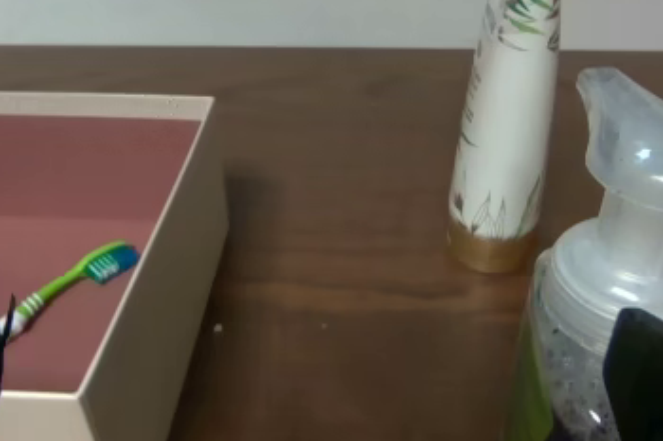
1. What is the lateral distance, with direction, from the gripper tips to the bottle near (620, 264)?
8.4 cm right
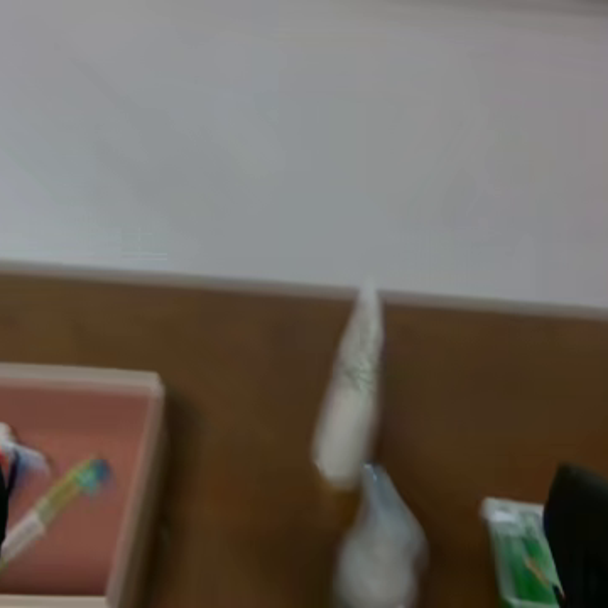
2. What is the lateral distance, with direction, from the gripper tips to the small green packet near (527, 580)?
19.4 cm right
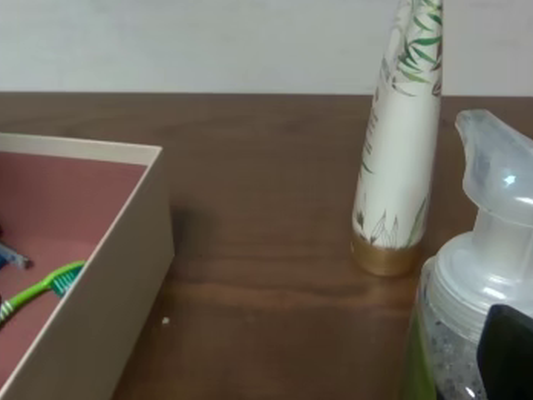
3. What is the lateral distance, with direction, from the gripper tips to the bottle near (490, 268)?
8.4 cm right
